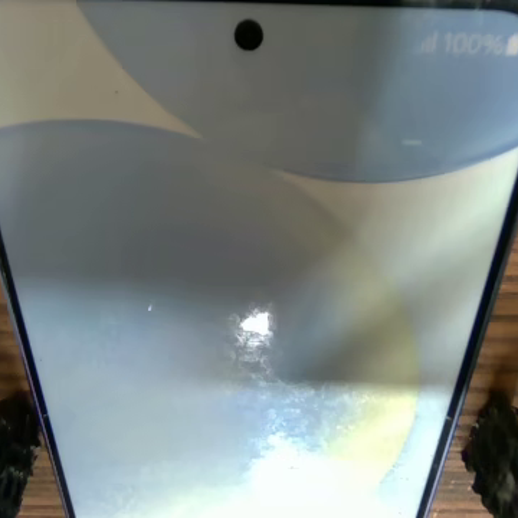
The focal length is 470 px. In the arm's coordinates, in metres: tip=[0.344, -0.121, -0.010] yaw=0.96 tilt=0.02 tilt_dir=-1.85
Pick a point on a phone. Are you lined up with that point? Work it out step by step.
Phone: at (252, 160)
Spot straight below the gripper: (256, 425)
Gap right in the picture ≈ -0.001 m
Gap up in the picture ≈ 0.055 m
Picture right, in the arm's axes = (cos(yaw), sin(yaw)) = (cos(0.96), sin(0.96)) = (0.574, 0.819)
Picture up, in the arm's axes = (-sin(yaw), cos(yaw)) = (-0.819, 0.574)
Move = gap right × picture right + gap up × picture up = -0.001 × (0.574, 0.819) + 0.055 × (-0.819, 0.574) = (-0.046, 0.031) m
New position = tip + move = (0.344, -0.121) + (-0.046, 0.031) = (0.298, -0.090) m
Distance to move = √((-0.046)² + 0.031²) = 0.055 m
Lined up (within 0.02 m)? 0.055 ≥ 0.02, so no
